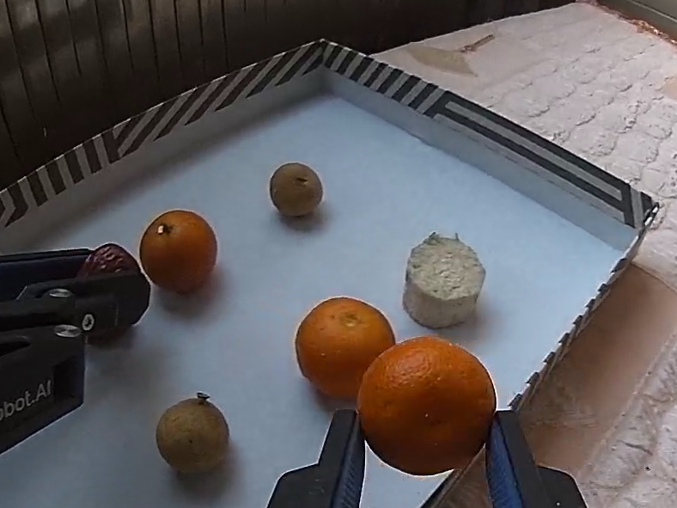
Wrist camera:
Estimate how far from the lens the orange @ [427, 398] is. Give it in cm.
Approximately 10.8 cm.
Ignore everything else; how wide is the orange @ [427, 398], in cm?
I'd put it at 2.9 cm.
